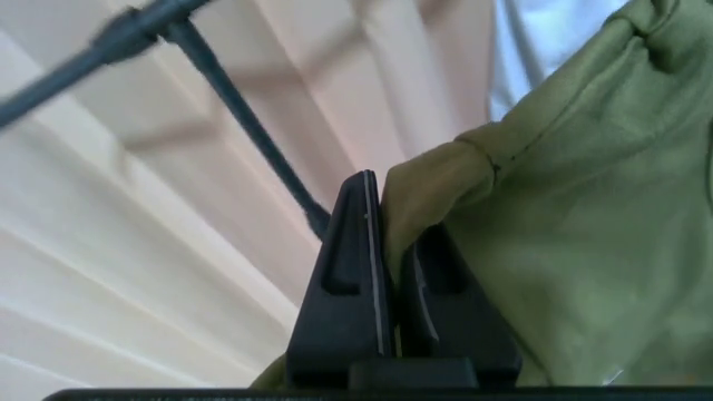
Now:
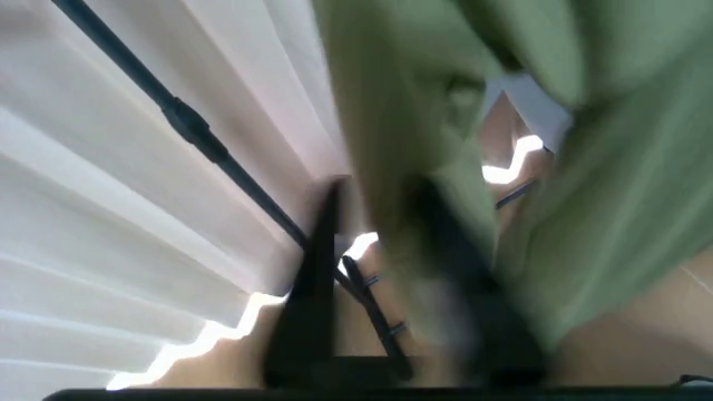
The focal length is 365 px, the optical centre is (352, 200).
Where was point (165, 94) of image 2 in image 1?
[308, 199]
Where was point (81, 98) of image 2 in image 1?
[231, 188]
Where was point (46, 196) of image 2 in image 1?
[184, 262]
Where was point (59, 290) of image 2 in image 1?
[172, 342]
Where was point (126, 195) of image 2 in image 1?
[244, 267]
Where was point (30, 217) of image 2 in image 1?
[169, 278]
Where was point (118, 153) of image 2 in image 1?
[247, 232]
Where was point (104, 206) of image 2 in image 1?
[225, 275]
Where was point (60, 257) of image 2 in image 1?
[181, 314]
